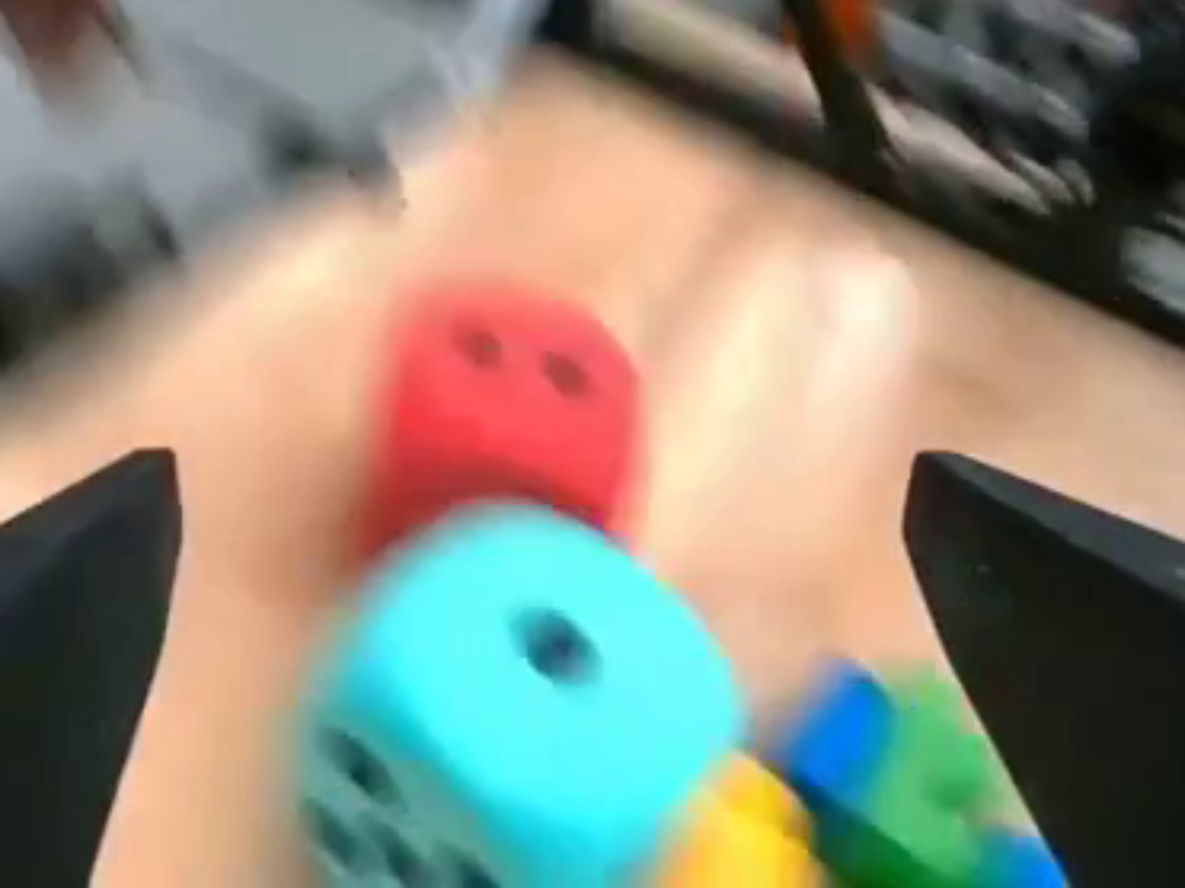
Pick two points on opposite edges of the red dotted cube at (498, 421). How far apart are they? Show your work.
True size ≈ 8.1 cm
Endpoints: (378, 421), (637, 421)
Size in pixels = 637 − 378 = 259 px
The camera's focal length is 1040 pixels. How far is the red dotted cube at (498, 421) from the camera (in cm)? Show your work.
Distance from the camera = focal length × true size / size in pixels = 1040 × 8.1 / 259 = 32.5 cm
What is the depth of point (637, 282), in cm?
52.0
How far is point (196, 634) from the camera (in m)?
0.300
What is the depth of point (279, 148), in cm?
52.3
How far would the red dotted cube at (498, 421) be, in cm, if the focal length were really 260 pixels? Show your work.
Distance from the camera = focal length × true size / size in pixels = 260 × 8.1 / 259 = 8.1 cm
